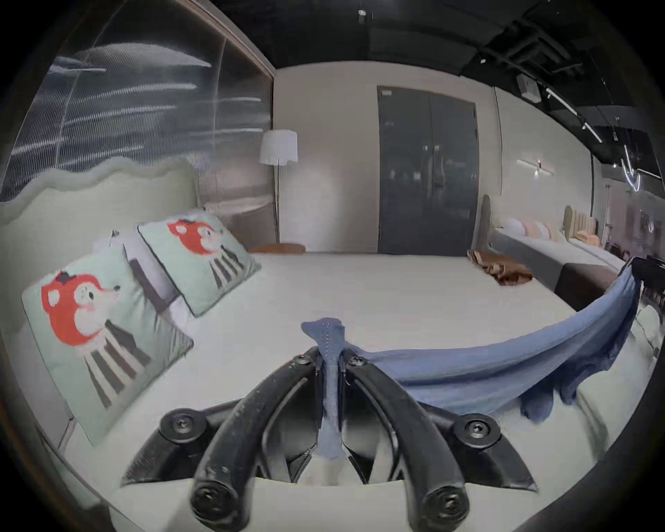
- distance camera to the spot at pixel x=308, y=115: 81in.
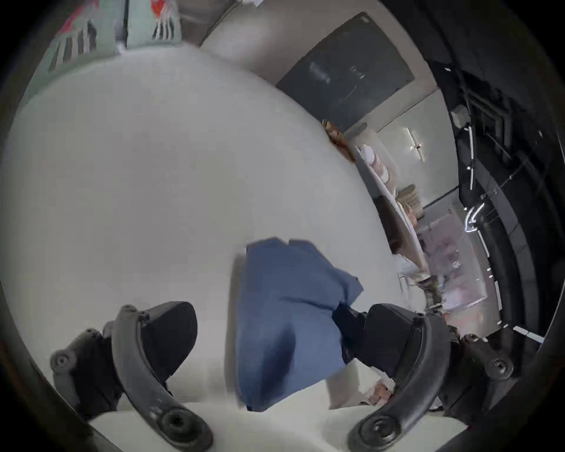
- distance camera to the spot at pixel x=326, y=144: 31in.
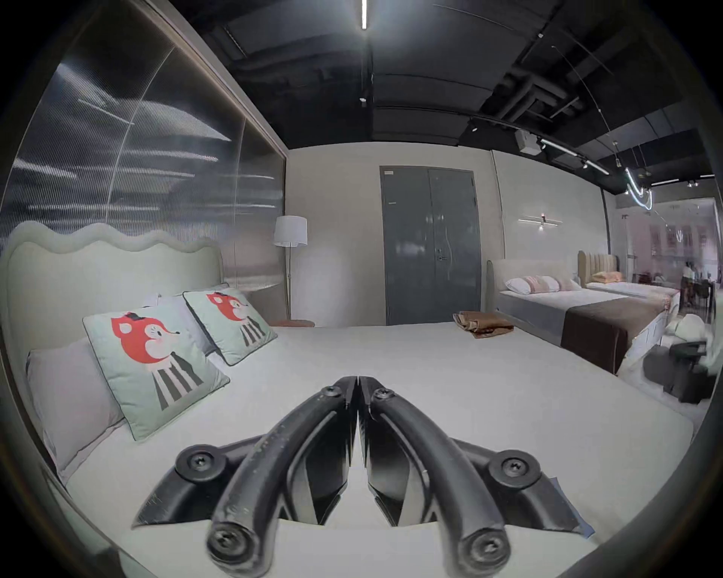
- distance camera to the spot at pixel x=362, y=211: 111in.
